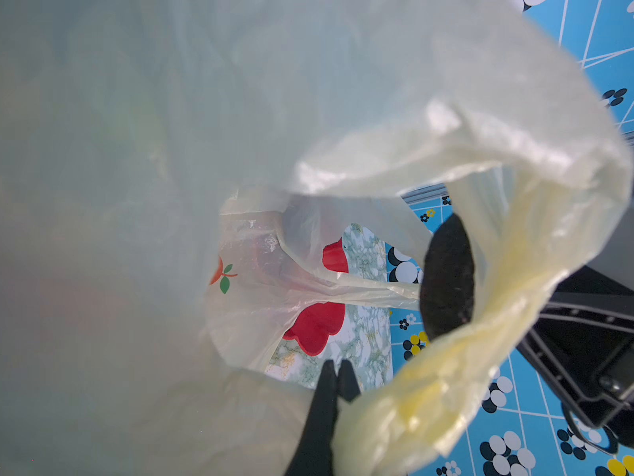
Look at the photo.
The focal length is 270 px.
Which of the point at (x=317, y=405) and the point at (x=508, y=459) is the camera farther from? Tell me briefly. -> Probably the point at (x=508, y=459).
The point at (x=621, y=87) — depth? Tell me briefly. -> I'd estimate 56.7 cm.
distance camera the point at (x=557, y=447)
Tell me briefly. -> The depth is 59.9 cm.
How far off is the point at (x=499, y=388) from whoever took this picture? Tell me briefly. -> It's about 68.8 cm away.
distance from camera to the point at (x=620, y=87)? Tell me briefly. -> 56.7 cm from the camera.
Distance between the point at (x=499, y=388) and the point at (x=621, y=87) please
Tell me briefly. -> ~75.8 cm
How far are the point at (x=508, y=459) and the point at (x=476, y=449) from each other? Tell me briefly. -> They're about 6.8 cm apart.
